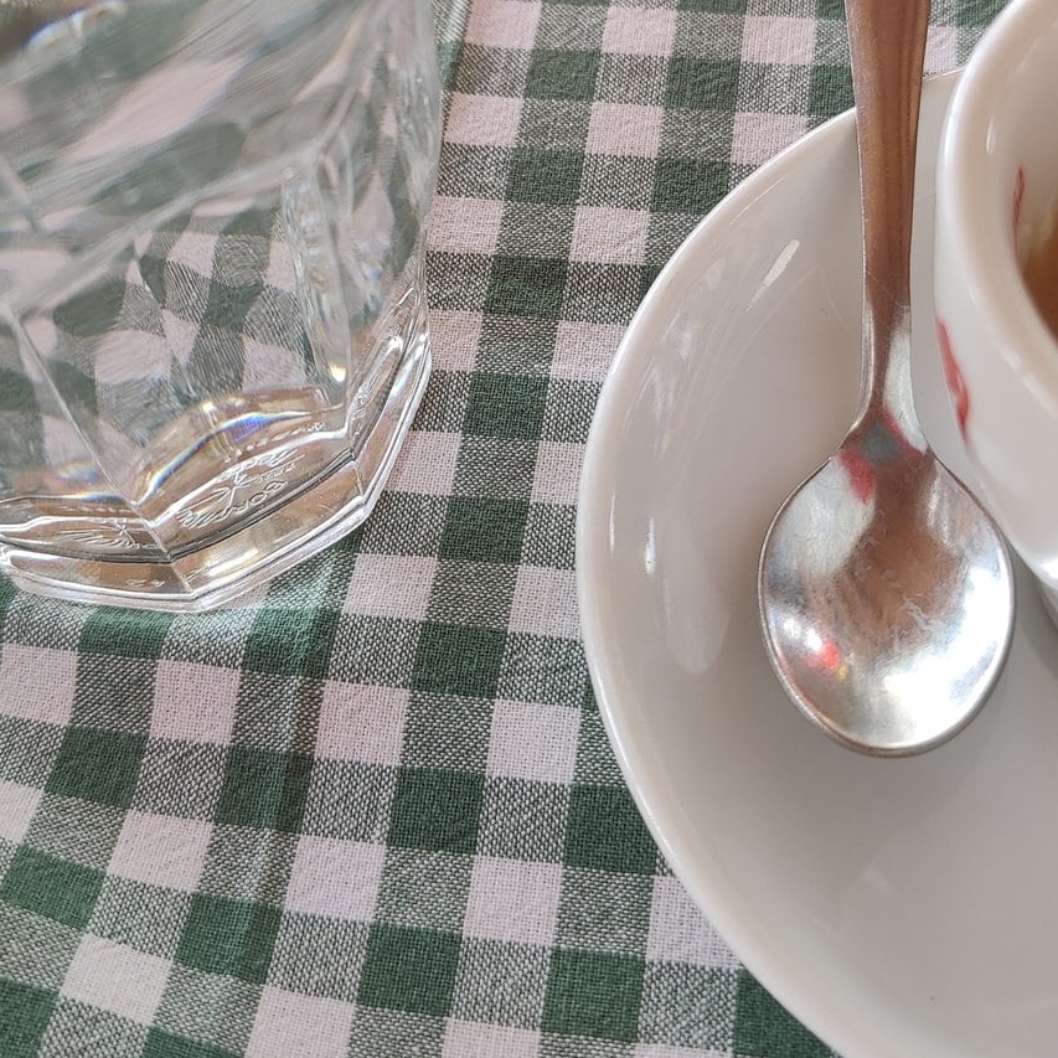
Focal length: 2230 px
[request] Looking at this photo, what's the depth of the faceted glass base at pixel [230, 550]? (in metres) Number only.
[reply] 0.23
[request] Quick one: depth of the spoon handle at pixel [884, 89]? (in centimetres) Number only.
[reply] 23
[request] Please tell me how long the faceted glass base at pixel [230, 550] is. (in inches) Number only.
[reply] 2
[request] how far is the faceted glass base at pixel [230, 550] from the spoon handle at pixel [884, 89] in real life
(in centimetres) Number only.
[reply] 8
